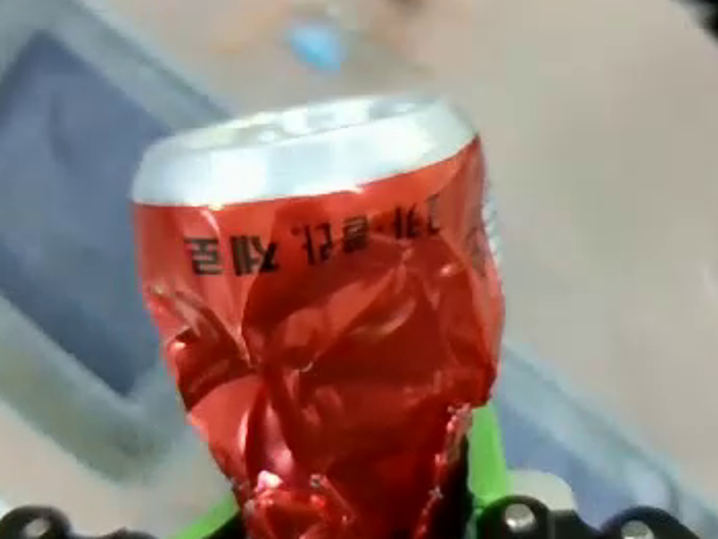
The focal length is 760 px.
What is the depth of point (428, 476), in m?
0.105
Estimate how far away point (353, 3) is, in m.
0.504
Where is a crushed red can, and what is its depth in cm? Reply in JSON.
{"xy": [320, 283], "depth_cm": 9.3}
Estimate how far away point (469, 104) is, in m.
0.518
